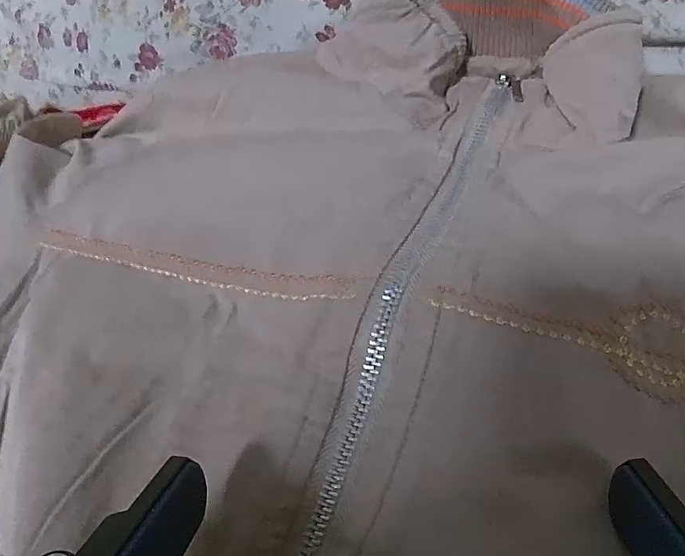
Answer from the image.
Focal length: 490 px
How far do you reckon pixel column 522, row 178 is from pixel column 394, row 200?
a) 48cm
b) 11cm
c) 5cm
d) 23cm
c

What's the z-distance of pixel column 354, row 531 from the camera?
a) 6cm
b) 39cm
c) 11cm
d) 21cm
c

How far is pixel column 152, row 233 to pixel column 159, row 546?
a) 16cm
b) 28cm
a

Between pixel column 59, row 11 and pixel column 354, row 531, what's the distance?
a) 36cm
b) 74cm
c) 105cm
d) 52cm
d

